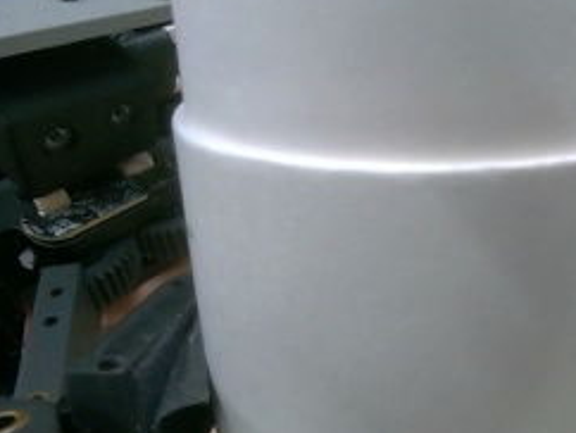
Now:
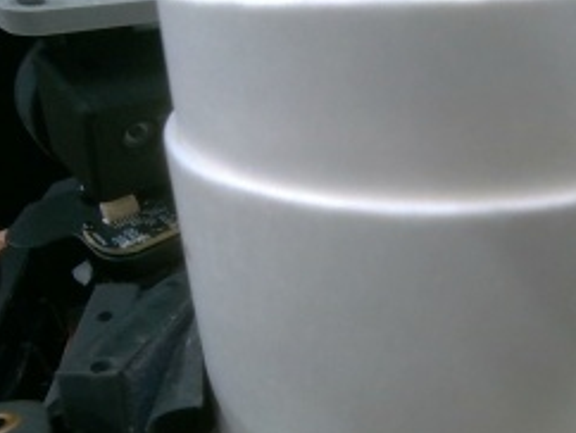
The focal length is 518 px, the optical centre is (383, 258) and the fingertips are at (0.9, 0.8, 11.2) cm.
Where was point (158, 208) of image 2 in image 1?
[87, 199]
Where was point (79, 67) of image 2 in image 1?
out of view
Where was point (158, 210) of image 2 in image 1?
[87, 201]
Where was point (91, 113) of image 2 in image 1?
[12, 124]
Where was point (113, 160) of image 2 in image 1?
[36, 162]
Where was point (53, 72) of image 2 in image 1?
out of view
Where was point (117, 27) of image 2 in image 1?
[28, 52]
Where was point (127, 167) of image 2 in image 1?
[50, 167]
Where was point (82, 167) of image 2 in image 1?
[11, 170]
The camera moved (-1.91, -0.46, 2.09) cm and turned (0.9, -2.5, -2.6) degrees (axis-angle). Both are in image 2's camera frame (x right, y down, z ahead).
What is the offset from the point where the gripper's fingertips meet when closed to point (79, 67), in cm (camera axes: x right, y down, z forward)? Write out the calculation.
In image 1: out of view, so can't triangulate
Depth ≈ 11.5 cm
Right of the camera = (x − centre x) × depth ÷ focal length = (79 − 383) × 11.5 ÷ 518 = -6.7 cm
Down from the camera = (y − centre y) × depth ÷ focal length = (67 − 258) × 11.5 ÷ 518 = -4.2 cm
From the fingertips = (right, down, depth) − fingertips = (-6.7, -4.2, 11.5) − (0.9, 0.8, 11.2) = (-7.6, -5.0, 0.3) cm
If I closed now, would that point be between the fingertips? no
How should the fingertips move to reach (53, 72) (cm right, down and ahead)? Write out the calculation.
In image 1: out of view, so can't triangulate
Depth ≈ 11.5 cm
Right of the camera = (x − centre x) × depth ÷ focal length = (53 − 383) × 11.5 ÷ 518 = -7.3 cm
Down from the camera = (y − centre y) × depth ÷ focal length = (72 − 258) × 11.5 ÷ 518 = -4.1 cm
From the fingertips = (right, down, depth) − fingertips = (-7.3, -4.1, 11.5) − (0.9, 0.8, 11.2) = (-8.2, -4.9, 0.3) cm
If I closed now, would that point be between the fingertips? no
